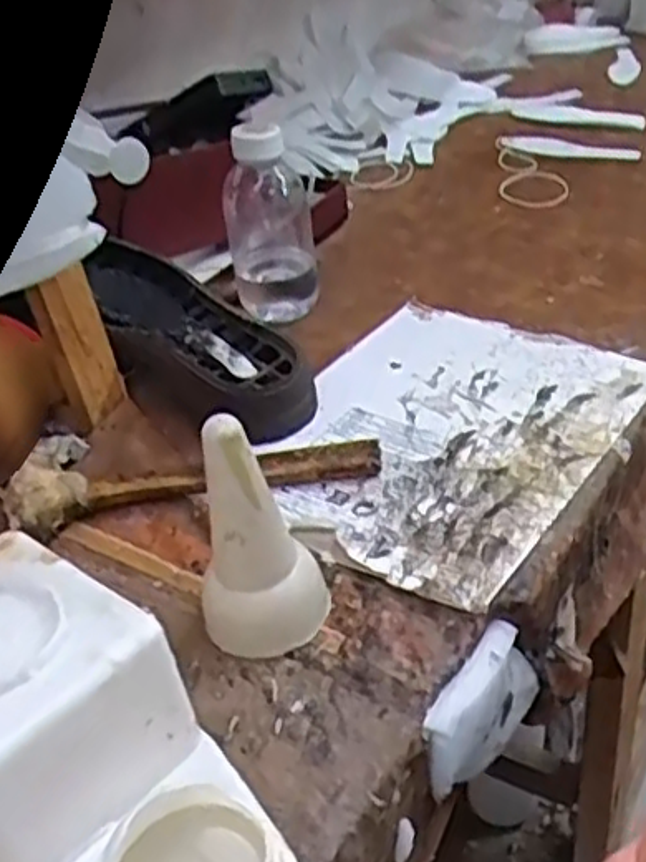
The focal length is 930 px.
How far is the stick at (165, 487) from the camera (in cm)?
61.2
